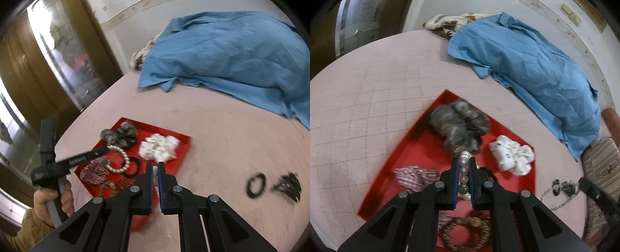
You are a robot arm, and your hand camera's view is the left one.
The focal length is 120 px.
**Width of the grey furry scrunchie located at (120, 136) please. [inches]**
I'd estimate 3.4 inches.

**distance camera the striped scrunchie located at (97, 172)
[inches]**
Around 10.4 inches.

**Please tell me whether the red tray located at (184, 149) or the grey furry scrunchie located at (120, 136) is farther from the camera.**
The grey furry scrunchie, by depth.

**Estimate the camera's range to the blue shirt located at (232, 54). [inches]**
I'd estimate 10.8 inches.

